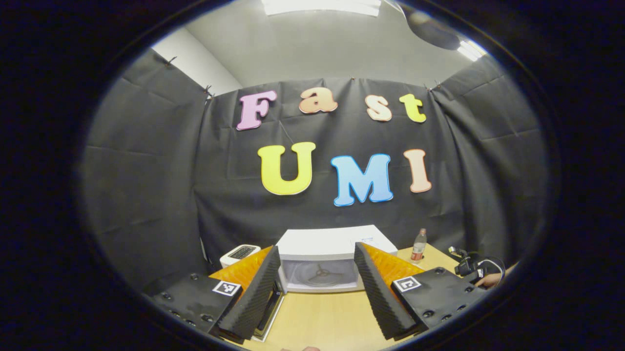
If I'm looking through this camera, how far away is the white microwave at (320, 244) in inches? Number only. 20.6
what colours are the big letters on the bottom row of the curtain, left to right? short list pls yellow, blue, pink-orange
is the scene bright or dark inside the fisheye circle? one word bright
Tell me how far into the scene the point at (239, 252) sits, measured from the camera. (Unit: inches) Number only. 24.0
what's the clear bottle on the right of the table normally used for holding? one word drinks
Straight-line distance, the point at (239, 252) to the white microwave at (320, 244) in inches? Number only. 16.0
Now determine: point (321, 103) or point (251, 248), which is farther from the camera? point (321, 103)
